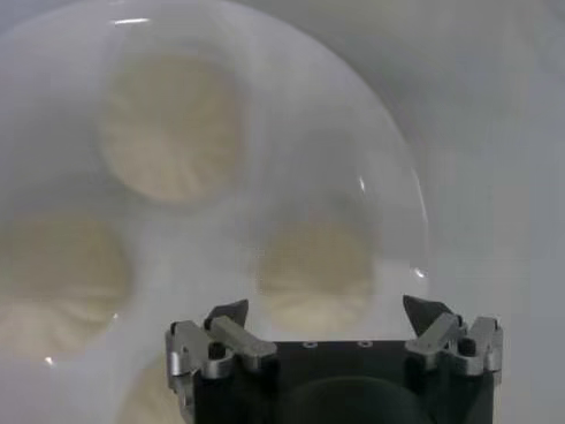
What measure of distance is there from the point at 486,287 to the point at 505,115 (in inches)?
5.72

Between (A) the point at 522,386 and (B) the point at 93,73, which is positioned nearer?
(B) the point at 93,73

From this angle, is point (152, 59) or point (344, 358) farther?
point (152, 59)

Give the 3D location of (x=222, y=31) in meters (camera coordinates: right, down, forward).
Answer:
(-0.035, -0.105, 0.227)

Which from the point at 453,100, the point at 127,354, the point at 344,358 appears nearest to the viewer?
the point at 344,358

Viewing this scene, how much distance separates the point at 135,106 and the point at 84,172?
4.8 centimetres

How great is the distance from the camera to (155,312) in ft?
0.814

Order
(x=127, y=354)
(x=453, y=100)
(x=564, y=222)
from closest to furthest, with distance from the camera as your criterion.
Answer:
(x=127, y=354)
(x=453, y=100)
(x=564, y=222)

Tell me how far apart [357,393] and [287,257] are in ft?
0.457

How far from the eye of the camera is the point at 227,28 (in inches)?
8.90

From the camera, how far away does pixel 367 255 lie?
270mm

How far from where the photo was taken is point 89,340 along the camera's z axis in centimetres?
23.9

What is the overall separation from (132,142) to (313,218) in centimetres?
12.4

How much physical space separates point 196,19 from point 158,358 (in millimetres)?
209

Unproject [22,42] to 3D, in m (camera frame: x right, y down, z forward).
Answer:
(-0.132, -0.087, 0.204)

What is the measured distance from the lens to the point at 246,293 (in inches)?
10.21

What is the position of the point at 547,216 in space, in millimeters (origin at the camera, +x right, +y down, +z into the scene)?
(236, 3, 319)

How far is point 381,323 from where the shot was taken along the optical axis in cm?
27.2

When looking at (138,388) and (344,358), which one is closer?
(344,358)

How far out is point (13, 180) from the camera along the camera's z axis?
22.0cm

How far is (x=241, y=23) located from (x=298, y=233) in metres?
0.135

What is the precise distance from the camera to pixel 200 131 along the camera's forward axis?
242 millimetres

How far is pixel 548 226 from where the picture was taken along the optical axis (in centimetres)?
32.0
